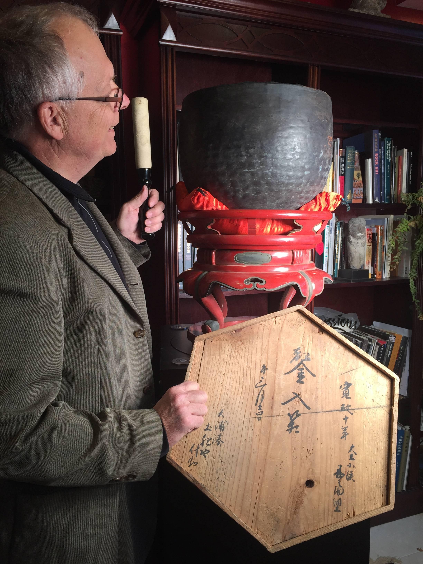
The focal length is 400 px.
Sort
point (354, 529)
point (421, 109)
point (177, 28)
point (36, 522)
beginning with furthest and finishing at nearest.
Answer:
1. point (421, 109)
2. point (177, 28)
3. point (354, 529)
4. point (36, 522)

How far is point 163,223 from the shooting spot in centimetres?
165

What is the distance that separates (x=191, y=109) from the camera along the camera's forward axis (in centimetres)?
96

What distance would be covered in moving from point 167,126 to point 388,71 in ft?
3.55

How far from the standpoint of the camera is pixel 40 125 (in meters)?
0.79

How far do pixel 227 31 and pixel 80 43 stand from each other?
3.28 feet

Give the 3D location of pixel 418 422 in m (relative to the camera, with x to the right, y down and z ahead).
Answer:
(1.09, 0.74, 2.12)

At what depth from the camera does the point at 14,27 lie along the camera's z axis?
0.77 metres

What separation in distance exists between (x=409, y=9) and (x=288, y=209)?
6.85 ft

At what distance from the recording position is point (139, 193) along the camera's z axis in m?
1.16

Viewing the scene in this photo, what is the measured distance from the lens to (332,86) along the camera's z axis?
215 centimetres

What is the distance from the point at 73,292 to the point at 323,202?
2.03 ft

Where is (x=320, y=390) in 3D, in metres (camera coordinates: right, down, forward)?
(0.21, 0.21, 0.77)

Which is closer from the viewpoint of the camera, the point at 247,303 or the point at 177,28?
the point at 177,28

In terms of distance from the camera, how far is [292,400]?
0.76 meters

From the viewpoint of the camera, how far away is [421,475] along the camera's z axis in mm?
2205

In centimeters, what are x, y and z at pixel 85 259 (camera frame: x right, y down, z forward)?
(-24, -4, 77)

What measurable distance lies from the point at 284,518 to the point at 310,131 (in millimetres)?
780

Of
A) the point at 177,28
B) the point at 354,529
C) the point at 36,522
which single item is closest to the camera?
the point at 36,522

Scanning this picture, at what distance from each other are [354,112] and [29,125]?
1.93 metres

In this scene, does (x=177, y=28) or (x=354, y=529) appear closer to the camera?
(x=354, y=529)

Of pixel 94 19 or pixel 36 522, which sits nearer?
pixel 36 522

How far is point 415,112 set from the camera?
2031 mm
